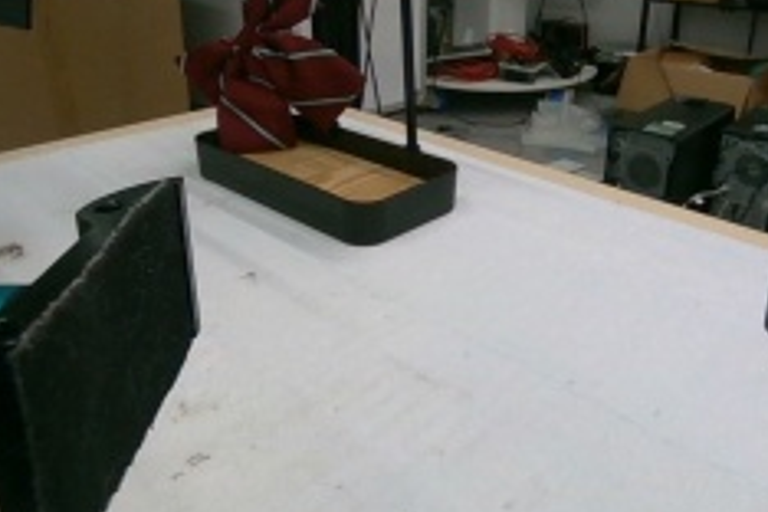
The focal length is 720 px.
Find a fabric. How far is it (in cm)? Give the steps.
Location: (270, 77)
Edges: (190, 81), (314, 7)
Span in pixels = √((314 − 190)² + (81 − 7)²) = 144 px
True span ≈ 11.6 cm
Depth = focal length × true span ÷ span in pixels = 720 × 11.6 ÷ 144 = 58.0 cm
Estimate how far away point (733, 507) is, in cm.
25.1
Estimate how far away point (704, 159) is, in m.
1.701
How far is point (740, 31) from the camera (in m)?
3.059
